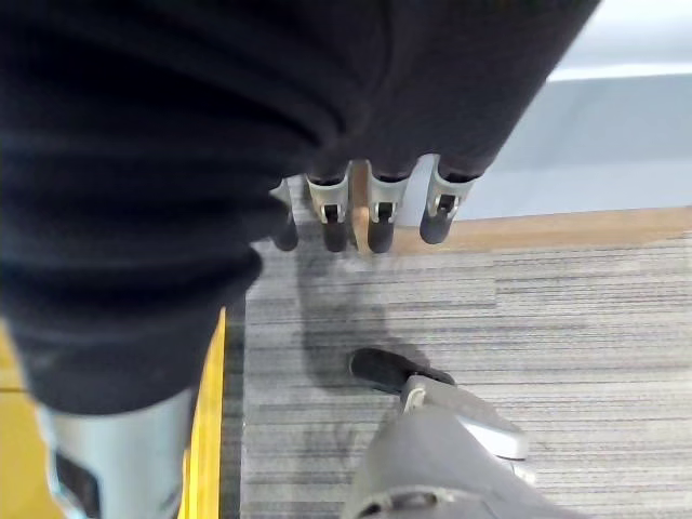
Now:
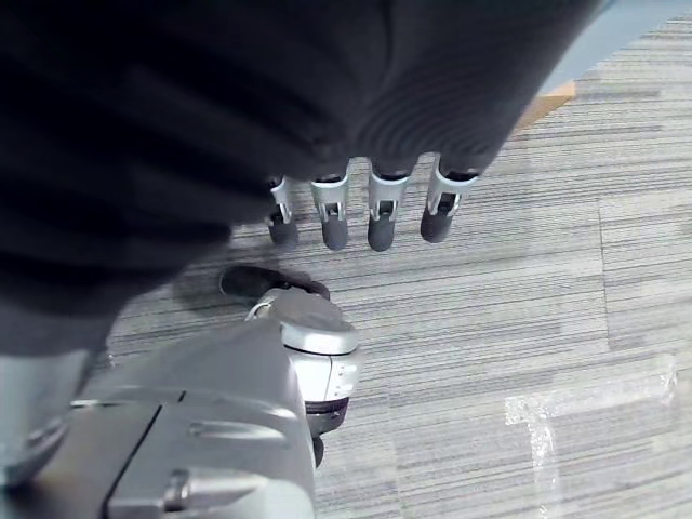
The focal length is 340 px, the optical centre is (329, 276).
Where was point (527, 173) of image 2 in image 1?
[685, 273]
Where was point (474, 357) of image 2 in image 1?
[627, 482]
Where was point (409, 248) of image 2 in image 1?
[545, 345]
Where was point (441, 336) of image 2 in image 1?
[586, 452]
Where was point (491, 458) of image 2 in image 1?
out of view
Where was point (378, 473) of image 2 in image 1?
out of view
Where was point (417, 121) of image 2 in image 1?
on the gripper
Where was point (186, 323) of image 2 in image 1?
[313, 399]
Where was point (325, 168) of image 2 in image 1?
on the gripper
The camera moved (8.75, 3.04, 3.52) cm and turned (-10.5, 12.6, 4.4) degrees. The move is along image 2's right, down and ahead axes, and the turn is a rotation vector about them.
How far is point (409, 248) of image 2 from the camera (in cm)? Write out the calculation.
In image 1: (545, 345)
Lens distortion: small
Without the rotation = (545, 345) rotated by (10.5, -12.6, -4.4) degrees = (451, 266)
Disparity in x = 451 - 409 = 42 px
Pixels from centre = 451 - 329 = 122 px
Depth = (focal length · move right - pixels from centre · move ahead) / disparity = (340 · 8.75 - 122 · 3.52) / 42 = (2975 - 429.44) / 42 = 2545.56 / 42 = 60.6 cm
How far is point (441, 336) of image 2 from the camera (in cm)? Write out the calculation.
In image 1: (586, 452)
Lens distortion: small
Without the rotation = (586, 452) rotated by (10.5, -12.6, -4.4) degrees = (480, 350)
Disparity in x = 480 - 441 = 39 px
Pixels from centre = 480 - 329 = 151 px
Depth = (focal length · move right - pixels from centre · move ahead) / disparity = (340 · 8.75 - 151 · 3.52) / 39 = (2975 - 531.52) / 39 = 2443.48 / 39 = 62.7 cm
